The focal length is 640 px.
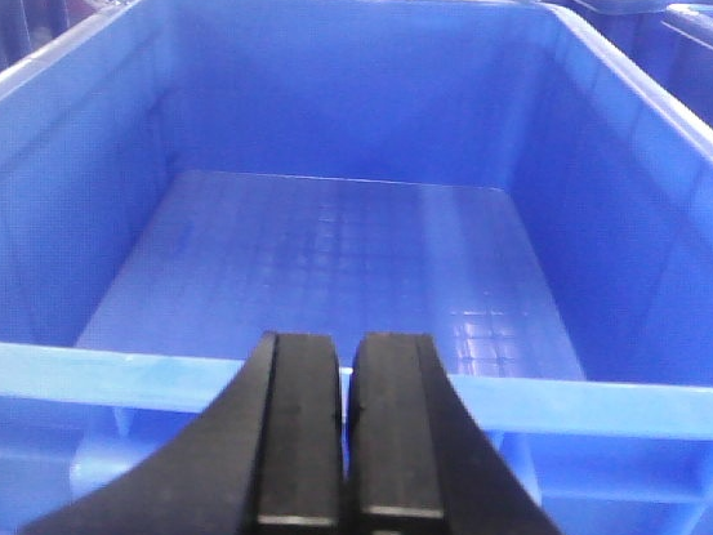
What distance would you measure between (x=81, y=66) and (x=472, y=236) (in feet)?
0.972

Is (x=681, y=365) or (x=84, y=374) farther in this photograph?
(x=681, y=365)

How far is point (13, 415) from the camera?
0.149 metres

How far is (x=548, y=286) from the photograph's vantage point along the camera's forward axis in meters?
0.442

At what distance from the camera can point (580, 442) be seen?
15.3cm

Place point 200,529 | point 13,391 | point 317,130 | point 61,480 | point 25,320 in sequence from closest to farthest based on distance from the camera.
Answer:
point 200,529 → point 13,391 → point 61,480 → point 25,320 → point 317,130

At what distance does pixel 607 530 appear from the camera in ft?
0.574

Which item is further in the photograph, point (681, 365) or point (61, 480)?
point (681, 365)

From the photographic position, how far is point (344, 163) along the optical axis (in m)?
0.546

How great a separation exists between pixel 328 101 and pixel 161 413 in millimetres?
410

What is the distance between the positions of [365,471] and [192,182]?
480 millimetres

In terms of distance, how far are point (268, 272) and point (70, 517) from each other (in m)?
0.374

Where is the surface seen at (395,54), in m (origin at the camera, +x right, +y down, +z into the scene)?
(0.030, -0.168, 0.496)

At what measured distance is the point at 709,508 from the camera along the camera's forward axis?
0.165 metres

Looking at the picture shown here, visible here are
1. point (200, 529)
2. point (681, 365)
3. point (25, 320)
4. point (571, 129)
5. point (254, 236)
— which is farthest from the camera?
point (254, 236)

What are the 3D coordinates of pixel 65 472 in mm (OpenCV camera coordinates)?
(-73, 51, 160)

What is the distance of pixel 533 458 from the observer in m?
0.155

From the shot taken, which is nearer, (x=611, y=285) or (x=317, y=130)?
(x=611, y=285)

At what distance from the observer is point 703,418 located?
144 mm

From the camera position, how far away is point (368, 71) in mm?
504

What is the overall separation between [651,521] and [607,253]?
0.666 feet

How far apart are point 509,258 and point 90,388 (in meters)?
0.373

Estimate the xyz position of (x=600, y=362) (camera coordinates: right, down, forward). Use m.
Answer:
(0.130, 0.051, 0.354)
